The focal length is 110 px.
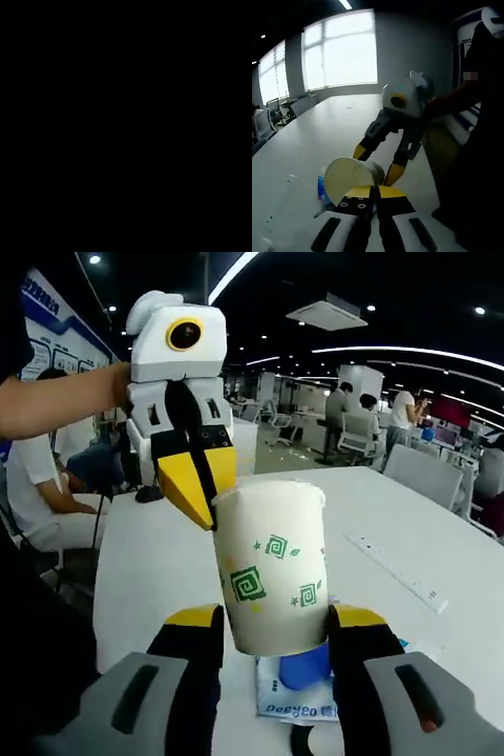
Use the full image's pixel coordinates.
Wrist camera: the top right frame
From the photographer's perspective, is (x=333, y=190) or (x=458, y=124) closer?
(x=333, y=190)

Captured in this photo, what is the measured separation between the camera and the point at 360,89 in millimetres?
2191

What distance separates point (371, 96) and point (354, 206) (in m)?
1.554

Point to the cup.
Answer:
[351,176]

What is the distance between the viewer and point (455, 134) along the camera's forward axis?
162.3 cm

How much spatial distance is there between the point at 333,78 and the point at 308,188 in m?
2.376

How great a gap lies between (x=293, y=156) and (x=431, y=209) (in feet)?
2.496

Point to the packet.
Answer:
[322, 186]

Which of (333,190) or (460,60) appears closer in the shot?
(333,190)

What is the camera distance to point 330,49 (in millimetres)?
1850

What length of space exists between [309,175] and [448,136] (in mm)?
2191

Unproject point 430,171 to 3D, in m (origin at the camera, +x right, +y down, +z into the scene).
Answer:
(0.222, 0.189, 0.403)

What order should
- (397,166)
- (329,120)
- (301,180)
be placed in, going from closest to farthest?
(397,166) < (301,180) < (329,120)

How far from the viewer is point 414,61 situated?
1.635 meters

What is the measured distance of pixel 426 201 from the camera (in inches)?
11.46

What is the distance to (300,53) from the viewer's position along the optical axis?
1.788 m

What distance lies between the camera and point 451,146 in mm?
1607

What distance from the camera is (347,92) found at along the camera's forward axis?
2.268 m

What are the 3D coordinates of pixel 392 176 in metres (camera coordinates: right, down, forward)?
(0.023, 0.082, 0.168)
